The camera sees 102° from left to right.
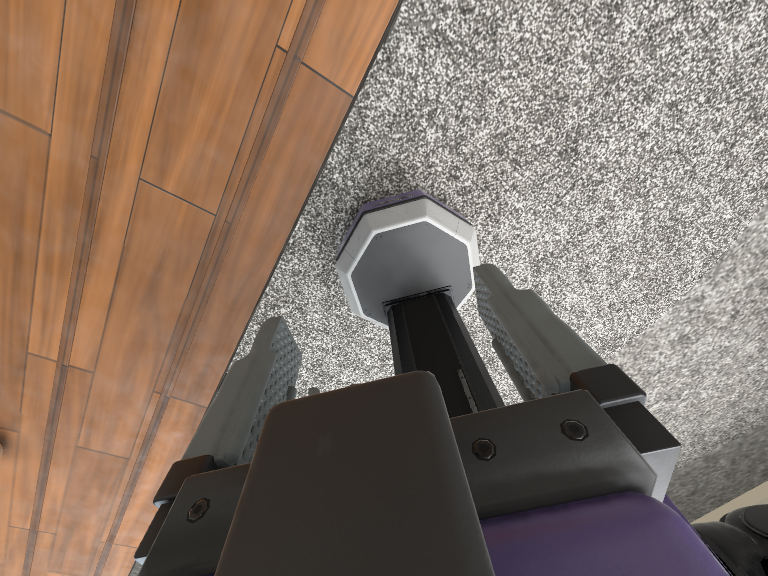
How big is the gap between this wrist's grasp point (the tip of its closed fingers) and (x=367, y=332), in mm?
1314

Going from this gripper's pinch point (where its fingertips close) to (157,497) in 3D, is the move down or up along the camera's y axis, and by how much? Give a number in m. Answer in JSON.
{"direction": "down", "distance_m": 0.041}

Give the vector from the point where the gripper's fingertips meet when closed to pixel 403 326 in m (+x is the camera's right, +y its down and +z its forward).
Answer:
(0.061, 0.105, 0.798)

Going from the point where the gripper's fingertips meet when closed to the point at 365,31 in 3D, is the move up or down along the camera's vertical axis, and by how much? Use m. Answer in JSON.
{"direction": "up", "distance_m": 0.276}

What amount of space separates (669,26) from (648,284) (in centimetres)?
97.3

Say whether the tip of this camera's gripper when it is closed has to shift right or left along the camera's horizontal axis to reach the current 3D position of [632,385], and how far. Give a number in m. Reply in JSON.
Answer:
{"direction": "right", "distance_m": 0.060}

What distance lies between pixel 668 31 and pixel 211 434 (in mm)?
1548

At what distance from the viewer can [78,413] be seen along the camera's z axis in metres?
0.54

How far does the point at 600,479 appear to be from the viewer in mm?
53

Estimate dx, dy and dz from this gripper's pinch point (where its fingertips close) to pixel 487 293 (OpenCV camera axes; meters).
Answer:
(0.044, -0.011, -0.027)

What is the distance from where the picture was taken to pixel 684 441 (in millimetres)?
2019

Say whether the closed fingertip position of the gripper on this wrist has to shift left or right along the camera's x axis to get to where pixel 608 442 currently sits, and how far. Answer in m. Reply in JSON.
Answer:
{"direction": "right", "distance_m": 0.042}

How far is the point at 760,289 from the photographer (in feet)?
4.84

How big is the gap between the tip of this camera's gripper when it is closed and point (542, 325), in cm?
7.7

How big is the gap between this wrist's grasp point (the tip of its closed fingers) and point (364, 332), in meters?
1.31

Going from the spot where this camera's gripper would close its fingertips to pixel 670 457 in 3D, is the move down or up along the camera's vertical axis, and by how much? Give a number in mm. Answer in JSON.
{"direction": "down", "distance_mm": 22}

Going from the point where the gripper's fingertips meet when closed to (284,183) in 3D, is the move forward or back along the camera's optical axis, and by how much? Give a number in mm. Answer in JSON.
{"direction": "forward", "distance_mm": 225}

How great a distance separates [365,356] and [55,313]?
1178 millimetres

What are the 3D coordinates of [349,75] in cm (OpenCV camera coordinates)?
(-3.7, -22.9, 33.5)

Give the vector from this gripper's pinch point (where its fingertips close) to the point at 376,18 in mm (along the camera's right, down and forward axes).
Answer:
(-7, -285, 156)
